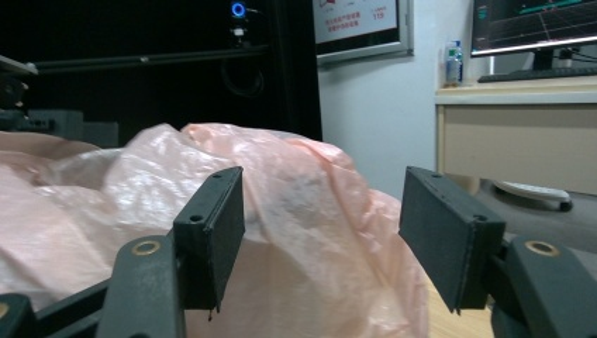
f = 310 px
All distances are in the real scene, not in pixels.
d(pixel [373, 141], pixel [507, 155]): 0.66m
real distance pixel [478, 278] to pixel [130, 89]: 1.46m
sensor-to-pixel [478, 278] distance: 0.08m
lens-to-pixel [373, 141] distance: 1.77m
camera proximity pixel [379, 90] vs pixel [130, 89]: pixel [130, 89]
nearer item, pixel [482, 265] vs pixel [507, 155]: pixel [482, 265]
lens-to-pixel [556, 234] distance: 1.45m
